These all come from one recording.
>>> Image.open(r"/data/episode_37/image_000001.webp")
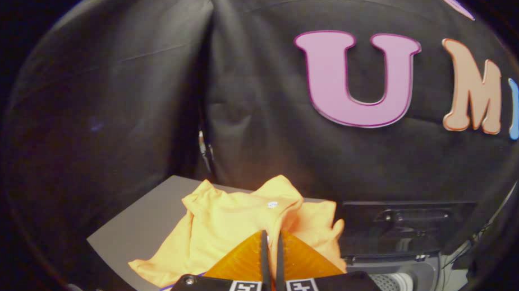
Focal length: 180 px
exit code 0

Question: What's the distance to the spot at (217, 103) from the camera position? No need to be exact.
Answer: The spot at (217, 103) sits about 64 centimeters away.

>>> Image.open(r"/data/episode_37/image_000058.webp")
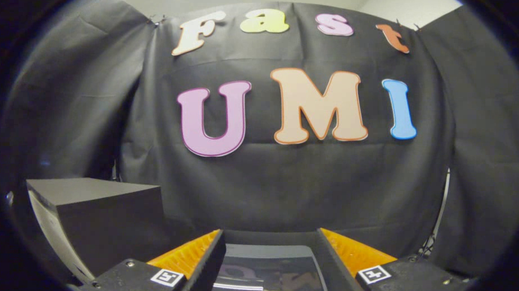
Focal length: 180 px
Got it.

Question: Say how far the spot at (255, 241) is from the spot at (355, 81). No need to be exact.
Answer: roughly 77 centimeters

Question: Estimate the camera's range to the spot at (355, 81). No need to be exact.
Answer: Estimated at 58 centimeters.

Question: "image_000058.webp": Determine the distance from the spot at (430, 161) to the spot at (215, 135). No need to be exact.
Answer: The distance is about 87 centimeters.

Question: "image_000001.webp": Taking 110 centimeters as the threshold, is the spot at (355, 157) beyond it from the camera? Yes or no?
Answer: no

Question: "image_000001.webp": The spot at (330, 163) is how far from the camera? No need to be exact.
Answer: 56 centimeters, roughly.

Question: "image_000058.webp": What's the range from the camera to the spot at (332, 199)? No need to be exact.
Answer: Roughly 56 centimeters.

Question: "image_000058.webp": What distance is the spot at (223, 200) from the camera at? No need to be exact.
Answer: Maybe 61 centimeters.

